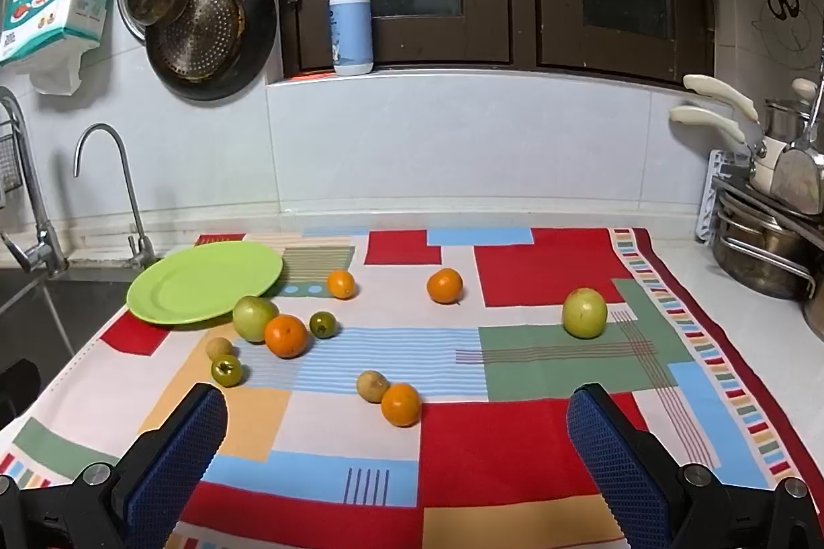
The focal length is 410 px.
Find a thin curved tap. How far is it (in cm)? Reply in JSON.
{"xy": [143, 253], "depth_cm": 57.8}
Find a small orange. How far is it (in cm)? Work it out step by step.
Pixel: (285, 335)
Endpoints: (285, 315), (285, 358)
Size in the image = 358 - 315 = 43 px
Actual size ~ 4.1 cm
Depth = focal length * actual size / size in the image = 410 * 4.1 / 43 = 39.1 cm
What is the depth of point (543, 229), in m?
0.602
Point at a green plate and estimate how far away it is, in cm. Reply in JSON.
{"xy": [199, 283], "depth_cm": 51.9}
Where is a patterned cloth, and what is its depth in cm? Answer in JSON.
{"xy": [460, 538], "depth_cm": 21.6}
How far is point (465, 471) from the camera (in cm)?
26.5
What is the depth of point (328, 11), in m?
0.563
